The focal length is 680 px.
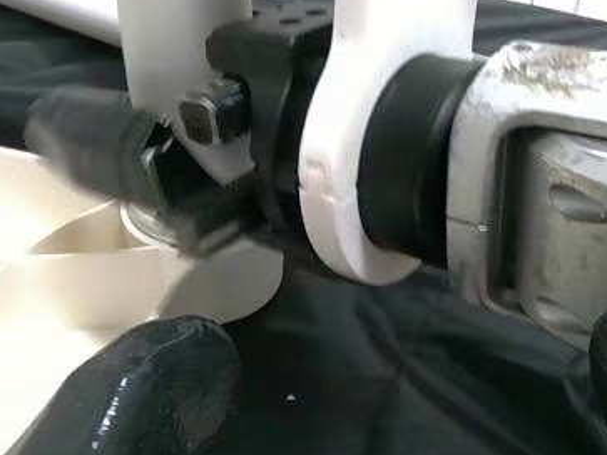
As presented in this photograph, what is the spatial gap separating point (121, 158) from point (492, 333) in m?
0.142

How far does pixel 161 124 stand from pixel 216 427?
9.7 cm

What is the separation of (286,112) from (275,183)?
0.016 meters

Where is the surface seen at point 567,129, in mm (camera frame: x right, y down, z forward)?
(46, -17, 118)

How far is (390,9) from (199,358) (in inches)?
3.30

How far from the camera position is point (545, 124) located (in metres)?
0.119

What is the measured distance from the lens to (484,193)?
4.97 inches

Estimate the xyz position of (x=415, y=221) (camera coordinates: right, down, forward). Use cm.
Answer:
(2.3, -0.1, 13.6)

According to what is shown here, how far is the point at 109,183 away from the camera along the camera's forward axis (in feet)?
0.617

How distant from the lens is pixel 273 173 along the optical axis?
150 millimetres

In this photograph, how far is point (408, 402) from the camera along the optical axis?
0.711 ft

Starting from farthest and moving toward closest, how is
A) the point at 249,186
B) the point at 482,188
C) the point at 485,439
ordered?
the point at 485,439 → the point at 249,186 → the point at 482,188

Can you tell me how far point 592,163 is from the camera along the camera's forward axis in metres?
0.114

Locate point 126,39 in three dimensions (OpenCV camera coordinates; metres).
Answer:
(-0.049, -0.052, 0.196)

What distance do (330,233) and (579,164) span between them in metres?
0.051

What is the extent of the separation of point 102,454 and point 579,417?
0.191 meters

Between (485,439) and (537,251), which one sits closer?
(537,251)

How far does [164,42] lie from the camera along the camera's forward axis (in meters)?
0.188

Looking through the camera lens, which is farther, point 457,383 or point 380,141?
point 457,383

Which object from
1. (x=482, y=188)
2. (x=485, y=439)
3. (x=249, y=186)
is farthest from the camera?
(x=485, y=439)

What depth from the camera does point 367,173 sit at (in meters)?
0.138

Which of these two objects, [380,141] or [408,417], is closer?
[380,141]

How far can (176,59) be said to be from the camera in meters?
0.188
